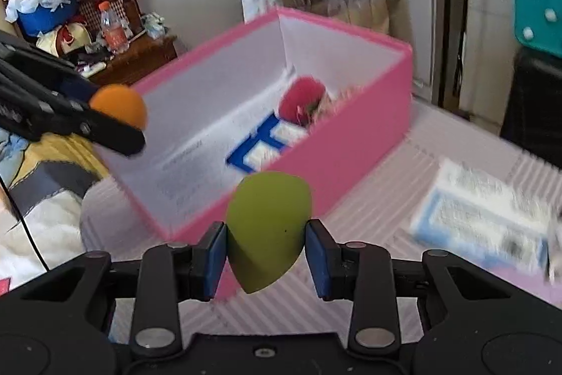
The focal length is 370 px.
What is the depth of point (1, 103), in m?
0.146
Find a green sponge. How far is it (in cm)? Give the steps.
Position in the image: (269, 209)
Opposite edges: (249, 293), (279, 172)
Size in the image = sqrt((279 - 249)^2 + (293 - 172)^2) = 125 px
Actual size ≈ 5.0 cm
Depth = focal length * actual size / size in the image = 370 * 5.0 / 125 = 14.8 cm
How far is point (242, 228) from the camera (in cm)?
13.8
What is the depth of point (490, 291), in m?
0.067
